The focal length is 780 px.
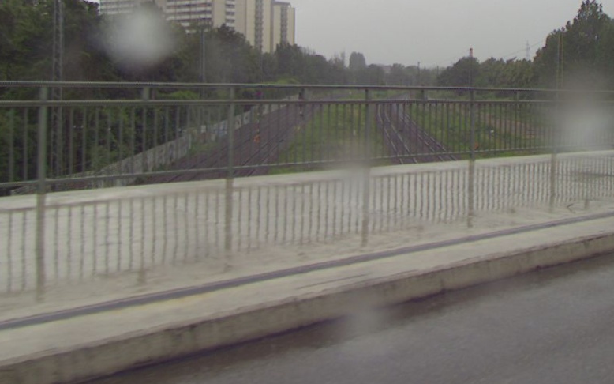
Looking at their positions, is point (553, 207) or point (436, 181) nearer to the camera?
point (553, 207)

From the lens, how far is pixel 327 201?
27.6ft

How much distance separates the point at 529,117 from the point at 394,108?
11.1ft

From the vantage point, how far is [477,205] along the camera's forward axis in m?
8.35

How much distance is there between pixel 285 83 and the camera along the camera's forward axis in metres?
10.5

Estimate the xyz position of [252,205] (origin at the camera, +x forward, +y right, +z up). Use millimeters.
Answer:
(8243, -553, -118)

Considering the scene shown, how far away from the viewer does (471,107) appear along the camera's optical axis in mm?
13004

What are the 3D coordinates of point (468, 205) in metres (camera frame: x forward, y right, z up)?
(8.37, 1.73, -0.14)

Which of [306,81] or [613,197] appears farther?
[306,81]

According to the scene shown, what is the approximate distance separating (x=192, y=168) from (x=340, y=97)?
249 cm

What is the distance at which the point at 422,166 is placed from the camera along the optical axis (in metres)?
11.7

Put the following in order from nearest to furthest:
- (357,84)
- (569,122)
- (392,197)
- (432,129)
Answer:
(392,197), (357,84), (432,129), (569,122)

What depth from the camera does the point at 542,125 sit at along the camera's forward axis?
14224 millimetres

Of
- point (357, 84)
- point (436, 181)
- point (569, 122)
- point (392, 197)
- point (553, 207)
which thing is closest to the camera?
point (553, 207)

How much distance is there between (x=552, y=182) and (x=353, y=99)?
2967mm

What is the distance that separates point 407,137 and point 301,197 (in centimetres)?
379

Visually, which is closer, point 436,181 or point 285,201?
point 285,201

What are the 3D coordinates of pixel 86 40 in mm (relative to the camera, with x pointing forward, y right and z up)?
(59721, -16817, 11126)

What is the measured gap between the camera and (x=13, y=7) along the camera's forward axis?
238 ft

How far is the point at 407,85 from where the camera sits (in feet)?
39.2

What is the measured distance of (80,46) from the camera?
5945 cm

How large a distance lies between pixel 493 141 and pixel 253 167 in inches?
196

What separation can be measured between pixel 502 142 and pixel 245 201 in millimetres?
6504
